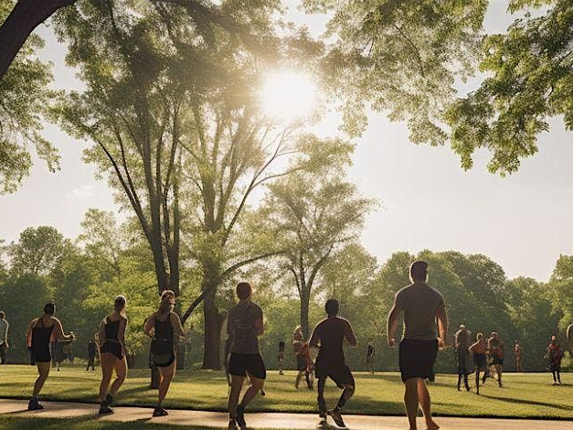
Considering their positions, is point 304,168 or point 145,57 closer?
point 145,57

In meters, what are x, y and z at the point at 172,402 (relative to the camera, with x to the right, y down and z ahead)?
(-2.70, 4.42, 12.83)

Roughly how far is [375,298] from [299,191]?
23.7m

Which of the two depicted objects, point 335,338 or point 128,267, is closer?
point 335,338

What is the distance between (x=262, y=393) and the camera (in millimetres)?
14222

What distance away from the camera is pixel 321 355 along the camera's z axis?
9.93 m

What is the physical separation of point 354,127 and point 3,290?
205ft

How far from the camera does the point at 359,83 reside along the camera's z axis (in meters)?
12.2

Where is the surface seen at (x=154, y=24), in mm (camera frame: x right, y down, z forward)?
(-3248, -4701, 13381)

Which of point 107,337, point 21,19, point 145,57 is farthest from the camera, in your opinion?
point 145,57

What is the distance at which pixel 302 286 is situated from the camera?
4393 centimetres

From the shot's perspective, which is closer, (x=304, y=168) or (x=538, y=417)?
(x=538, y=417)

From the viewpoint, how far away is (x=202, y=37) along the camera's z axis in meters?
12.8

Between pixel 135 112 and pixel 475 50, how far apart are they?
9.33m

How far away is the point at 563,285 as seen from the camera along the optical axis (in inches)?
2372

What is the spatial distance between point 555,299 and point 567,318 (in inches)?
314

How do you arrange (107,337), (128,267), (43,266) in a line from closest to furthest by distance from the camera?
(107,337) → (128,267) → (43,266)

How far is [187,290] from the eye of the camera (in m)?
36.7

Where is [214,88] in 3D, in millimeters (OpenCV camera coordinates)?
(-1706, -2990, 12804)

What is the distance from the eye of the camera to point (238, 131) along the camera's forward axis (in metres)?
29.4

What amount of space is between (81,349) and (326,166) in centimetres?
4521

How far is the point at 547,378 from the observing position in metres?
31.6

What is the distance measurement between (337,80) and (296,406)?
750cm
